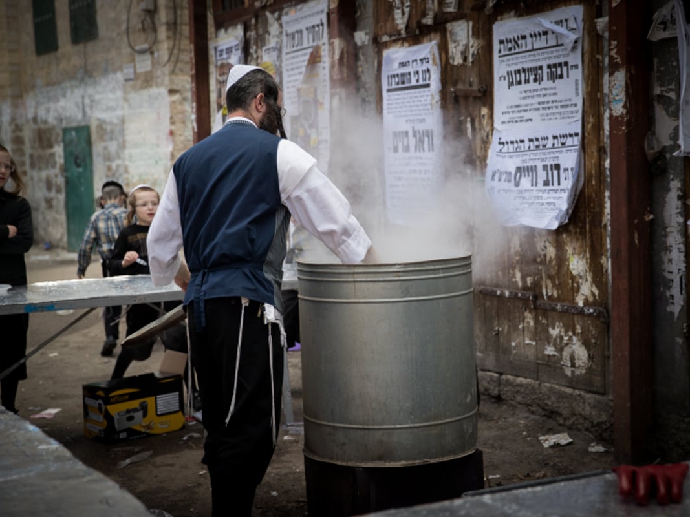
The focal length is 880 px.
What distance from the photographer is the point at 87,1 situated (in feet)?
49.6

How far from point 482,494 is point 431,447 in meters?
1.49

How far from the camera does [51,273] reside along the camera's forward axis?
14125 mm

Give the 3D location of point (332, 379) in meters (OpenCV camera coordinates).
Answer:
(-0.05, 0.50, 3.61)

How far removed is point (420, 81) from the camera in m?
6.06

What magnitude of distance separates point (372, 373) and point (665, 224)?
78.4 inches

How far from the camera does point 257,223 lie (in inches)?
133

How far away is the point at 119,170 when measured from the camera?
14.7 metres

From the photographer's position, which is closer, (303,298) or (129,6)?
(303,298)

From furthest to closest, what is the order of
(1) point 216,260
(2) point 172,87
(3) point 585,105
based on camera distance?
(2) point 172,87
(3) point 585,105
(1) point 216,260

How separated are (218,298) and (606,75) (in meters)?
2.61

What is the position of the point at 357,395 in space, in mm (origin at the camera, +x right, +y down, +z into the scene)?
(52, 555, 3558)

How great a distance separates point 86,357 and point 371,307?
545 cm

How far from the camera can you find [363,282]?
3.50 m

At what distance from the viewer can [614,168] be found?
4589 mm

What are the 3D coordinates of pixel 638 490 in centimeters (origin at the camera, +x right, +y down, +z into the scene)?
(66, 53, 199)

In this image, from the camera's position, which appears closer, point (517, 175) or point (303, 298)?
point (303, 298)

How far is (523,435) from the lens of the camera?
5274 mm

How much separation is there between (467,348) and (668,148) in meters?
1.70

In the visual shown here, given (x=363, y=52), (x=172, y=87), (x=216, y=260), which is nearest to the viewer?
(x=216, y=260)

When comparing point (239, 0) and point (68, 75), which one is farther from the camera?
point (68, 75)

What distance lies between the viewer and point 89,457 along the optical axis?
5286 millimetres

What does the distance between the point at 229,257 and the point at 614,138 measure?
2.30 metres
